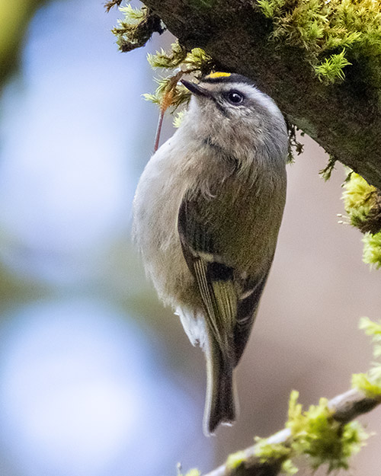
A ruler laid along the small bird would read about 10 centimeters.
In reality, the small bird is 4 centimeters wide.
The range from the camera to the small bird is 25 centimeters.
